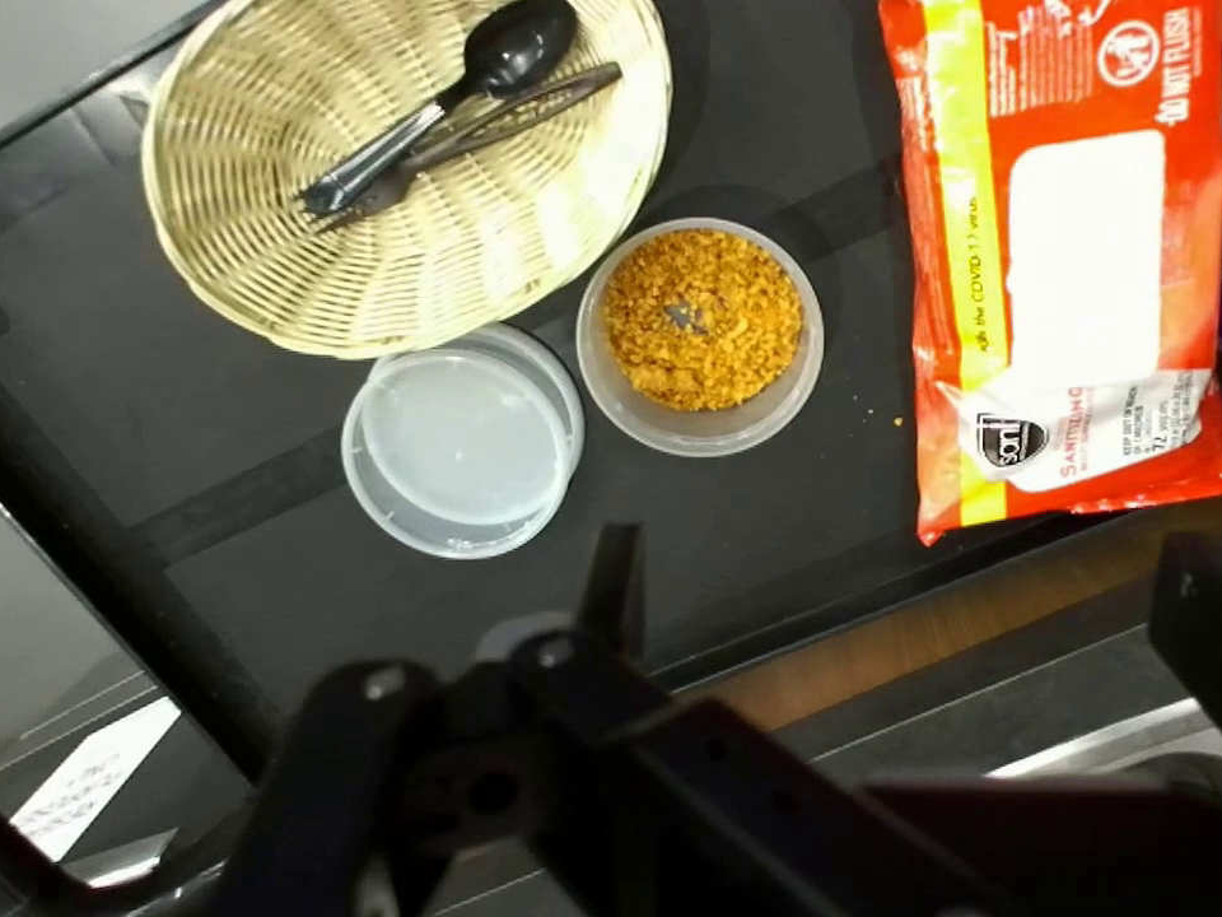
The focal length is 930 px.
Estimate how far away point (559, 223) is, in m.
0.43
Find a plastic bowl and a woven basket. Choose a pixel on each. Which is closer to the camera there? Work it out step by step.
Plastic bowl: at (699, 434), depth ≈ 47.4 cm
Woven basket: at (298, 71), depth ≈ 41.8 cm
Compare the depths: 41.8 < 47.4
Closer: woven basket
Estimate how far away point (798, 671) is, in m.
0.56
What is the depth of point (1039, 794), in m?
0.09
